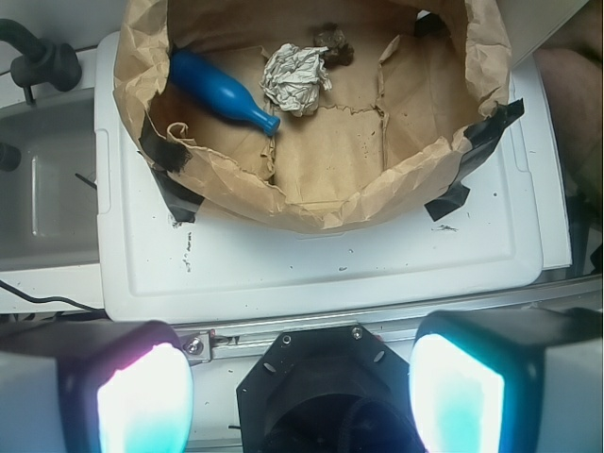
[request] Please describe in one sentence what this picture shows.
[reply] An open brown paper bag held with black tape rests on a white surface and contains a blue bottle-shaped object, a crumpled ball of pale paper and a small brown item, with a grey sink to the left and parts of a gripper at the lower edge.
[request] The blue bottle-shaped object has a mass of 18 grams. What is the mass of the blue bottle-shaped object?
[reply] The blue bottle-shaped object has a mass of 18 grams.
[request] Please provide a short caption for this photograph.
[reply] Open paper bag holding discarded items
[request] Find the depth of the small crumpled white paper ball at 294,79. I need it in centimetres. Reply in plain English.
[reply] The range from the camera to the small crumpled white paper ball at 294,79 is 26.7 centimetres.
